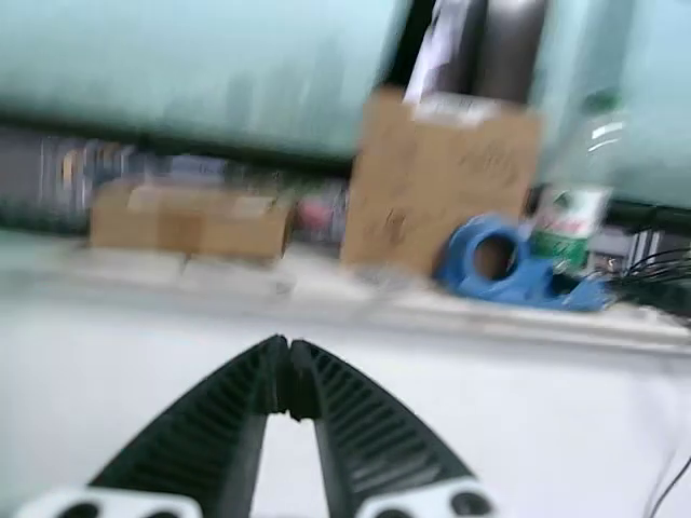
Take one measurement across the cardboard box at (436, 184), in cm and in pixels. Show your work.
Real size ≈ 19.5 cm
Edges: (354, 172), (526, 197)
Size in pixels = √((526 − 354)² + (197 − 172)²) = 174 px
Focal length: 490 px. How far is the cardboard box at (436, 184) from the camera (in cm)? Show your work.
Depth = focal length × real size ÷ size in pixels = 490 × 19.5 ÷ 174 = 54.9 cm
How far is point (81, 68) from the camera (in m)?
0.845
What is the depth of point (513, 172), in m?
0.541
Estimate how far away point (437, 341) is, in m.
0.548
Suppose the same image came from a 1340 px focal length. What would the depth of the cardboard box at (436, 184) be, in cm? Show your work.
Depth = focal length × real size ÷ size in pixels = 1340 × 19.5 ÷ 174 = 150.2 cm
